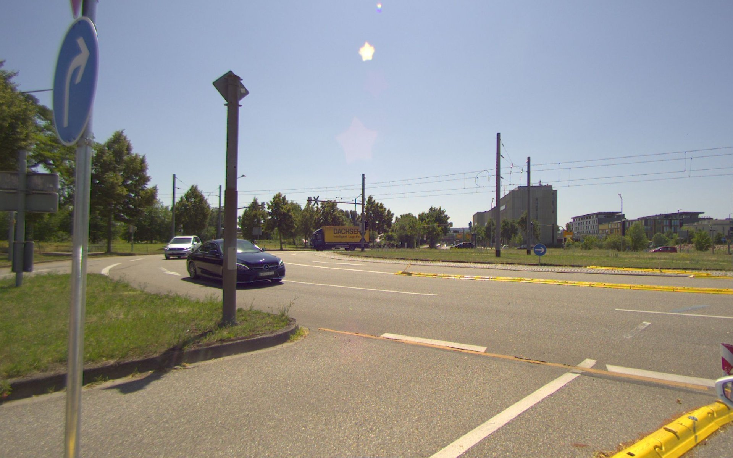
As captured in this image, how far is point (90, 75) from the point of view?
5.41 ft

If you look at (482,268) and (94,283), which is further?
(482,268)

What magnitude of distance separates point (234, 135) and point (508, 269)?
1260cm

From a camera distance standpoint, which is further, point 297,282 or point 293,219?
point 293,219

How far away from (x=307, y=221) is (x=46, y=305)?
72.4 m

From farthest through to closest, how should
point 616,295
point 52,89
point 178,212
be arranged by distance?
point 178,212 → point 616,295 → point 52,89

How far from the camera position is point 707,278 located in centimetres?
1258

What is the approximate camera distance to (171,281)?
11.9 meters

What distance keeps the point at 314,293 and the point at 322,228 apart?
4809cm

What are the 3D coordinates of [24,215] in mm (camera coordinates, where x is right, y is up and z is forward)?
(-22769, 1022, 24805)

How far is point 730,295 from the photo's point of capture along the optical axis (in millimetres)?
9034

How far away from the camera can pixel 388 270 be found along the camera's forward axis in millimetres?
15051

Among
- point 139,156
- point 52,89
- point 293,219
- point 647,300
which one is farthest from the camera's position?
point 293,219

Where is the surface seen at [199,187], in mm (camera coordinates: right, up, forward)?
(-26766, 6715, 59255)

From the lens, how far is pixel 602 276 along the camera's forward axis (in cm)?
1285

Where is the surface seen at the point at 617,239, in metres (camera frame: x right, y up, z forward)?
(49.37, -1.53, 74.73)

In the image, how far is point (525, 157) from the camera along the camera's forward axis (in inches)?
1352

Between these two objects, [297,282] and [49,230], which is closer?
[297,282]

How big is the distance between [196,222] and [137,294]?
5625cm

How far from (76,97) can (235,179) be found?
4085mm

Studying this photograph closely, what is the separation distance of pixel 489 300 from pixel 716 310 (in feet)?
14.1

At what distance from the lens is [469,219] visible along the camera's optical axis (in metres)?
66.4

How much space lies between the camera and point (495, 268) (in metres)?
15.5
